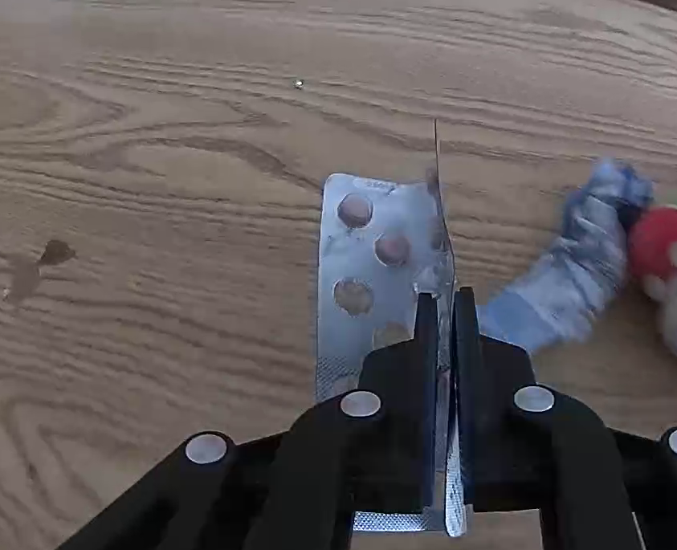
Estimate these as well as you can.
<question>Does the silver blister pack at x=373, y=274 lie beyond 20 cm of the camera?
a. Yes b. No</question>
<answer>b. No</answer>
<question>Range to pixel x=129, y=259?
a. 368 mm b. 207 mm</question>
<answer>b. 207 mm</answer>
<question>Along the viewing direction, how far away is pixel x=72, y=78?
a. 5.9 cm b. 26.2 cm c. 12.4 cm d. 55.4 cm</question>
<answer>b. 26.2 cm</answer>
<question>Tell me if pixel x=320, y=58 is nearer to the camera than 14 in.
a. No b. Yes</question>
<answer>b. Yes</answer>
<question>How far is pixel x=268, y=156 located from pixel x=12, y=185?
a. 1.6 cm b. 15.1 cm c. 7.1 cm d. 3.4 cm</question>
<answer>b. 15.1 cm</answer>
